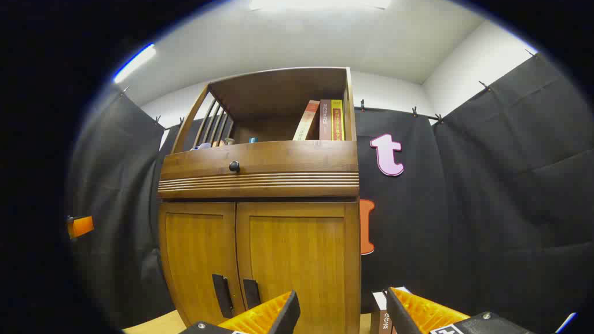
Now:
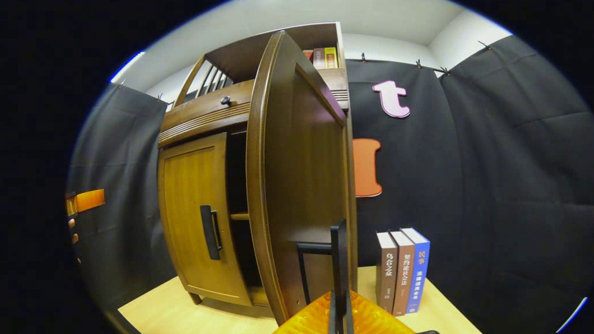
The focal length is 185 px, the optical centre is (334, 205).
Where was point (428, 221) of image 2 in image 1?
[416, 277]
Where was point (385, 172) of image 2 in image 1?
[377, 231]
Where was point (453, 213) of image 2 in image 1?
[440, 264]
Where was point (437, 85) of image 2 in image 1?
[430, 135]
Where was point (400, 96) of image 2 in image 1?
[396, 152]
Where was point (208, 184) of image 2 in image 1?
[217, 252]
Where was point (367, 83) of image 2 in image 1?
[365, 136]
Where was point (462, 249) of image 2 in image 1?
[448, 295]
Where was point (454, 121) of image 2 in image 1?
[445, 176]
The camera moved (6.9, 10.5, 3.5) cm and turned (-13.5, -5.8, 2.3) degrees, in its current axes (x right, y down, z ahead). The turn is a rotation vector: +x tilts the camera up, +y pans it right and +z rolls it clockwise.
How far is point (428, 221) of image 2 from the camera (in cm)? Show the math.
Same point in image 1: (416, 277)
Lens distortion: too large to triangulate
Depth by eye ≈ 90.0 cm
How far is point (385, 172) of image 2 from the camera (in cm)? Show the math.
Same point in image 1: (377, 231)
Lens distortion: too large to triangulate
Depth by eye ≈ 88.8 cm
